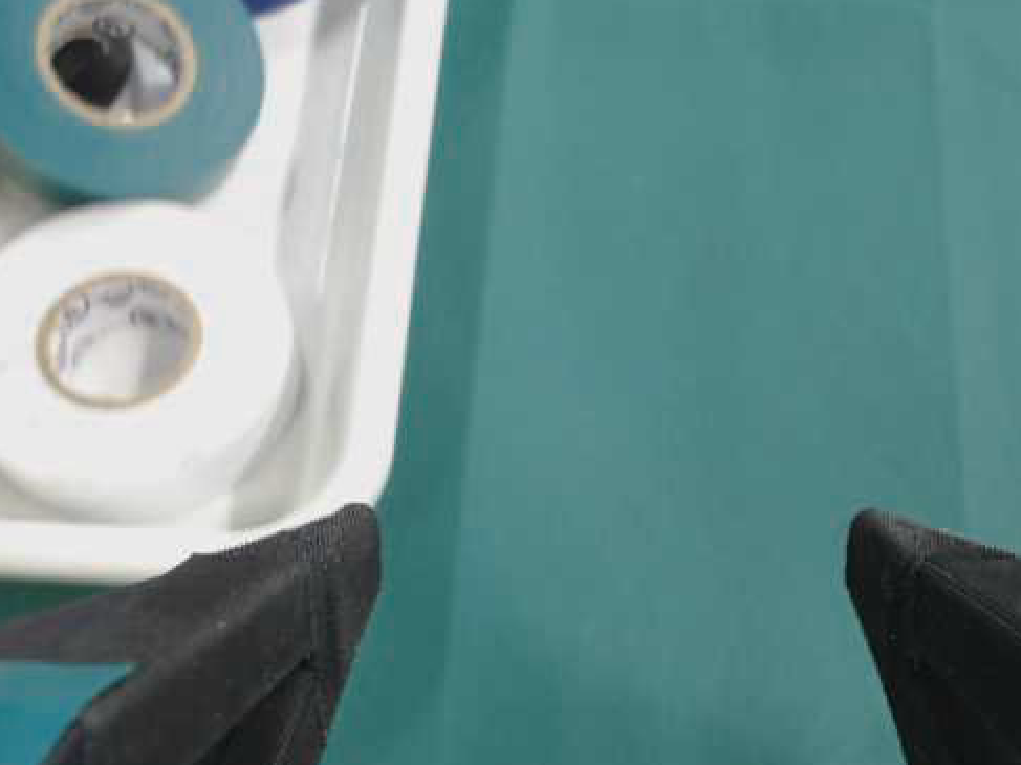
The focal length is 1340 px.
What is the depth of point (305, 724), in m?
0.141
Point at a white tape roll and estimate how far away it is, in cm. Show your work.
Position in the image: (122, 346)
Endpoints: (10, 474), (246, 239)
Size in pixels = sqrt((246 - 10)^2 + (474 - 239)^2) = 333 px
Physical size ≈ 7.7 cm
Distance from the camera = focal length * physical size / size in pixels = 1340 * 7.7 / 333 = 31.0 cm
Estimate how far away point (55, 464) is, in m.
0.288
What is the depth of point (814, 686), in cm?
29.4
